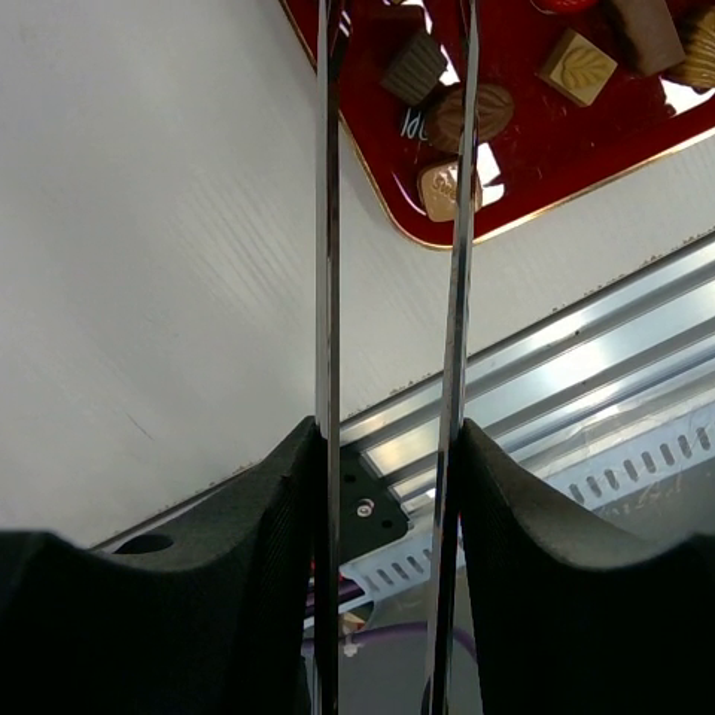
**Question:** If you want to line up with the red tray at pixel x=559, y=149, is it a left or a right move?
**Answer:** Right.

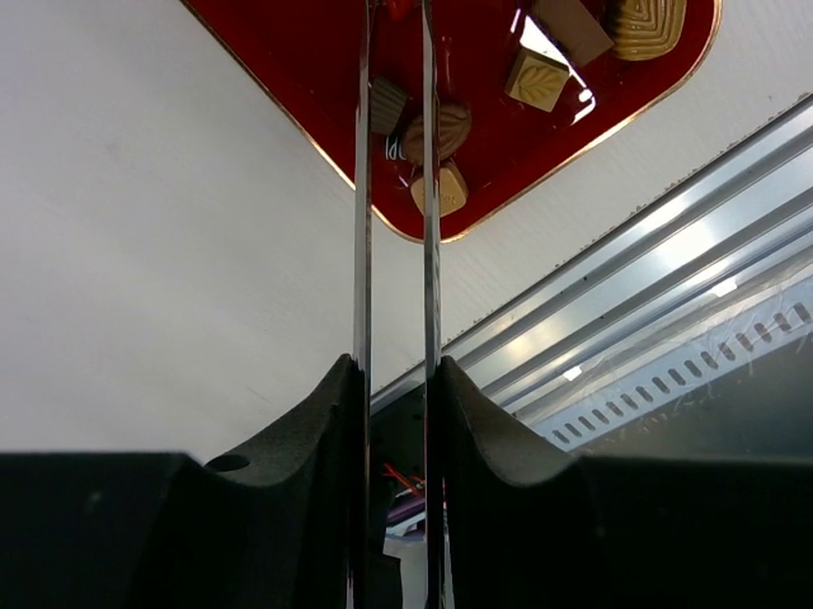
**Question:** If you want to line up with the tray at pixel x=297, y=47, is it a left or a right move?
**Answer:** Left.

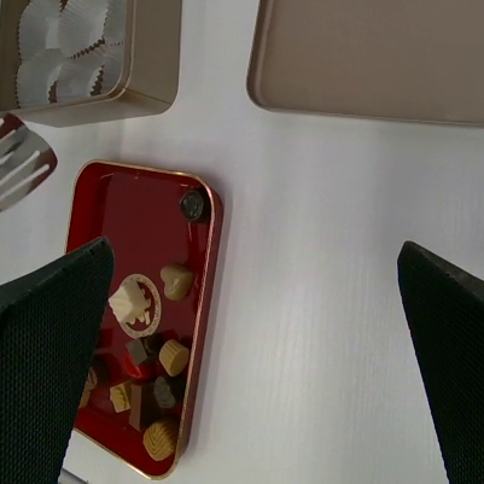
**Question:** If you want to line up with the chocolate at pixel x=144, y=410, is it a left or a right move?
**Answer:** Left.

